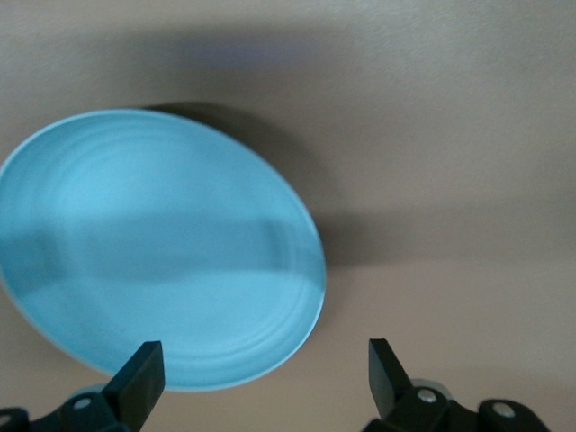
1. what is distance of the surface at <334, 152> to the camera
(in m)
~0.199 m
2. I'd like the distance from the camera to the surface at <322, 183>. (in m)
~0.208 m
3. The surface at <33, 360> and the surface at <90, 261>: which one is nearer to the camera?
the surface at <90, 261>
4. What's the as-the-crow-flies distance from the surface at <334, 152> to the surface at <225, 125>? (in m)
~0.063 m
5. How far from the surface at <90, 261> is the surface at <33, 360>? (in m)
~0.129 m
6. Can you tell how far the surface at <380, 93> is from the camera? (in m)
~0.184 m
7. How far is it from the surface at <380, 93> over to the surface at <322, 183>? (in m)
~0.059 m
8. depth from camera for the surface at <225, 125>
(in m)
~0.195 m
